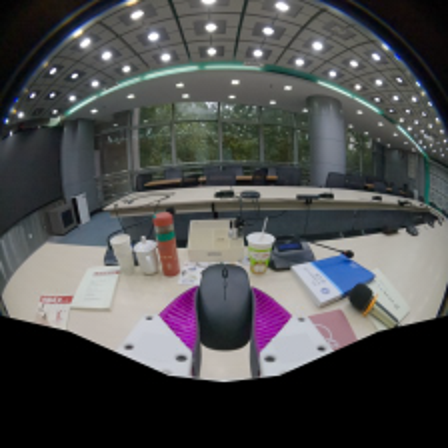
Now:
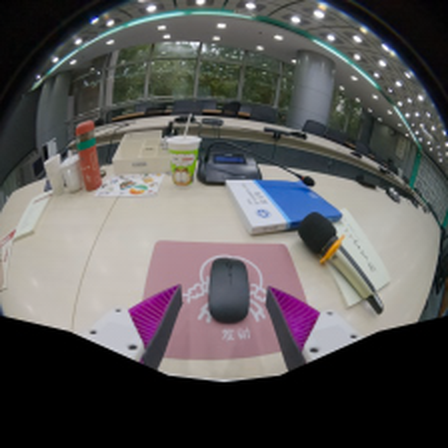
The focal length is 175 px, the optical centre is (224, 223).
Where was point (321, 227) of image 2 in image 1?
[363, 293]
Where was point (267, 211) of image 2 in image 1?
[327, 288]
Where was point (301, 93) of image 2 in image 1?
[318, 145]
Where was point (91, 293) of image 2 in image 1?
[214, 366]
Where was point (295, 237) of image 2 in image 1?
[345, 301]
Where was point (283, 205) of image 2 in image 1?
[336, 280]
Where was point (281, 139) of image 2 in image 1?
[312, 203]
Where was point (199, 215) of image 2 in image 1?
[280, 298]
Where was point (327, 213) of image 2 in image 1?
[364, 278]
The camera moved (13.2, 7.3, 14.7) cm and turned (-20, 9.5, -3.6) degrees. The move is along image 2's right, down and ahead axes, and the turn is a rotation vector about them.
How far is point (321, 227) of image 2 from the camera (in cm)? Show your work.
Same point in image 1: (363, 293)
Lens distortion: too large to triangulate
Depth ~ 29.9 cm
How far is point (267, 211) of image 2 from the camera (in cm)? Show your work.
Same point in image 1: (327, 288)
Lens distortion: too large to triangulate
Depth ~ 39.0 cm
